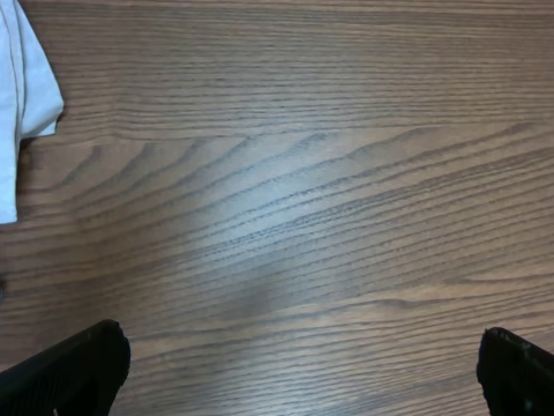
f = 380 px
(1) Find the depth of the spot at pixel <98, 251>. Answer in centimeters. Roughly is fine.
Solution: About 24 centimeters
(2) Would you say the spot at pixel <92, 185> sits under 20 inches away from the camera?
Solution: Yes
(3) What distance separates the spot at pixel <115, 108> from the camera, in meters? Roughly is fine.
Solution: About 0.24 meters
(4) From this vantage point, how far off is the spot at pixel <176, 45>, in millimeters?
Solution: About 253 millimeters
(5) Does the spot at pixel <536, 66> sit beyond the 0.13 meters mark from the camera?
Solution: Yes
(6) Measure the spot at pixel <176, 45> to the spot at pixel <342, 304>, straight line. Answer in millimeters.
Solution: About 209 millimeters
